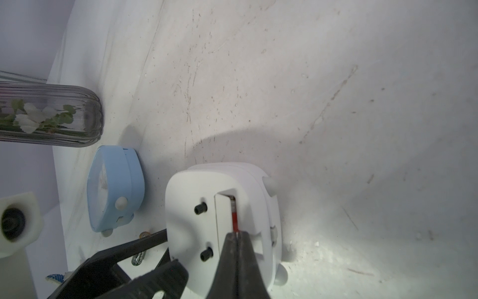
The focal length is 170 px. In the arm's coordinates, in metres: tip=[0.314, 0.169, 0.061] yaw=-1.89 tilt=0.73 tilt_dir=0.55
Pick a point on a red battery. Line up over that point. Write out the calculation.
Red battery: pixel (234, 217)
Where the gripper would land: (270, 213)
Error right in the picture ≈ -0.004 m
Error up in the picture ≈ 0.010 m (measured parallel to the ground, though from here the point appears below the landing spot)
Picture right, in the arm's axes = (cos(yaw), sin(yaw)) = (cos(-1.89), sin(-1.89)) = (-0.314, -0.949)
Picture up, in the arm's axes = (-sin(yaw), cos(yaw)) = (0.949, -0.314)
Move = error right · picture right + error up · picture up = -0.004 · (-0.314, -0.949) + 0.010 · (0.949, -0.314) = (0.011, 0.001) m
New position = tip + move = (0.314, 0.169) + (0.011, 0.001) = (0.325, 0.170) m
Distance to move = √(0.011² + 0.001²) = 0.011 m
Lined up to begin with (within 0.02 m)? 0.011 < 0.02, so yes
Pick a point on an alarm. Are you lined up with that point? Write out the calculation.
Alarm: pixel (191, 197)
Where the gripper would land: (270, 213)
Error right in the picture ≈ -0.044 m
Error up in the picture ≈ 0.014 m
Picture right, in the arm's axes = (cos(yaw), sin(yaw)) = (cos(-1.89), sin(-1.89)) = (-0.314, -0.949)
Picture up, in the arm's axes = (-sin(yaw), cos(yaw)) = (0.949, -0.314)
Move = error right · picture right + error up · picture up = -0.044 · (-0.314, -0.949) + 0.014 · (0.949, -0.314) = (0.027, 0.037) m
New position = tip + move = (0.314, 0.169) + (0.027, 0.037) = (0.341, 0.206) m
Distance to move = √(0.027² + 0.037²) = 0.046 m
Lined up (within 0.02 m)? 0.046 ≥ 0.02, so no
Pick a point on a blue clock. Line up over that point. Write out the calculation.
Blue clock: pixel (113, 191)
Where the gripper would land: (270, 213)
Error right in the picture ≈ -0.168 m
Error up in the picture ≈ 0.000 m
Picture right, in the arm's axes = (cos(yaw), sin(yaw)) = (cos(-1.89), sin(-1.89)) = (-0.314, -0.949)
Picture up, in the arm's axes = (-sin(yaw), cos(yaw)) = (0.949, -0.314)
Move = error right · picture right + error up · picture up = -0.168 · (-0.314, -0.949) + 0.000 · (0.949, -0.314) = (0.053, 0.159) m
New position = tip + move = (0.314, 0.169) + (0.053, 0.159) = (0.367, 0.328) m
Distance to move = √(0.053² + 0.159²) = 0.168 m
Lined up to begin with (within 0.02 m)? 0.168 ≥ 0.02, so no
